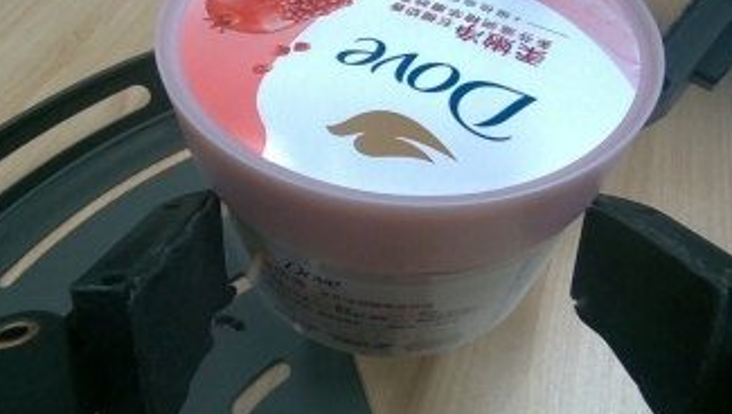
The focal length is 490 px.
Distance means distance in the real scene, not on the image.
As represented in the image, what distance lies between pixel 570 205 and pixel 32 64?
0.326 m

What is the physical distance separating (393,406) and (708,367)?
0.126 meters

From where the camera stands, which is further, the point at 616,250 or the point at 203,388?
the point at 203,388

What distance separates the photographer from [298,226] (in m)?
0.074

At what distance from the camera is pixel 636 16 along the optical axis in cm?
8.6

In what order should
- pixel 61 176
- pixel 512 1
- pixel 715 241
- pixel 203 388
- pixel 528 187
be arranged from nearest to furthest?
pixel 528 187
pixel 512 1
pixel 203 388
pixel 715 241
pixel 61 176

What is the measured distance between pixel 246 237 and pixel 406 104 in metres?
0.039

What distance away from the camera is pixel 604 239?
0.081 meters

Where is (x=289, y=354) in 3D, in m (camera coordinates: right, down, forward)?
(-0.029, 0.055, 0.183)

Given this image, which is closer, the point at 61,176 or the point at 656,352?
the point at 656,352

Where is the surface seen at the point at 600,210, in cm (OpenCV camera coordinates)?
(4.0, 0.1, 8.3)

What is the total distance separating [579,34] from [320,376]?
14.1 cm

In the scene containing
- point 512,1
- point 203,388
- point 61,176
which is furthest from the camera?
point 61,176

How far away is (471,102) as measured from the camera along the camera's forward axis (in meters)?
0.075

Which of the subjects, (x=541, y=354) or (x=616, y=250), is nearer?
(x=616, y=250)

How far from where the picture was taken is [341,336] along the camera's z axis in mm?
102

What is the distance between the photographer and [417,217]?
66mm

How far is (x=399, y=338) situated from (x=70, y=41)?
0.998 feet

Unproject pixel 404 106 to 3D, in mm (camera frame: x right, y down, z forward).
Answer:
(6, -15, 74)

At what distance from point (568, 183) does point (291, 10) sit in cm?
5.5

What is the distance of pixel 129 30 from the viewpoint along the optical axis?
30.1 cm

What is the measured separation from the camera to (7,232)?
0.710 ft

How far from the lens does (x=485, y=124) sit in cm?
7.2
